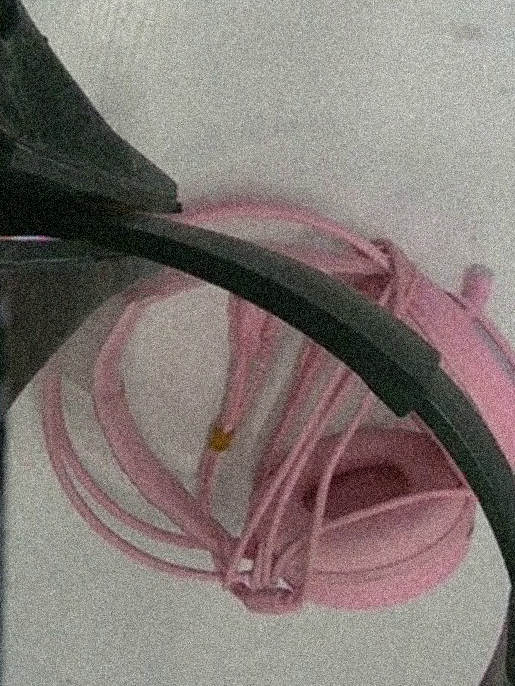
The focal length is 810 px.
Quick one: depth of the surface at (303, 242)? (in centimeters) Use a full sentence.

The estimated depth of the surface at (303, 242) from the camera is 37.8cm.

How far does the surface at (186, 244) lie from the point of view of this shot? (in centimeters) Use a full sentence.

From the viewpoint of this photo, the surface at (186, 244) is 10.4cm away.

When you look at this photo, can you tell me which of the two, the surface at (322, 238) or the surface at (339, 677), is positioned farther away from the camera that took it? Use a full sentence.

Depth comparison of the surface at (322, 238) and the surface at (339, 677): the farther is the surface at (339, 677).

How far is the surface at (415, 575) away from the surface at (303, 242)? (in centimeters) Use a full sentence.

The segment joining the surface at (415, 575) and the surface at (303, 242) has a length of 15.5cm.

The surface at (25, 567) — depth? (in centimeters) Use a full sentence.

In camera coordinates, the surface at (25, 567) has a depth of 42.1cm.

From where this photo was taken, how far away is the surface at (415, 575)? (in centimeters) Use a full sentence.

The distance between the lens and the surface at (415, 575) is 35.7cm.

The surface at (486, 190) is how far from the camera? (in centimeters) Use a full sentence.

The camera is separated from the surface at (486, 190) by 40.5cm.

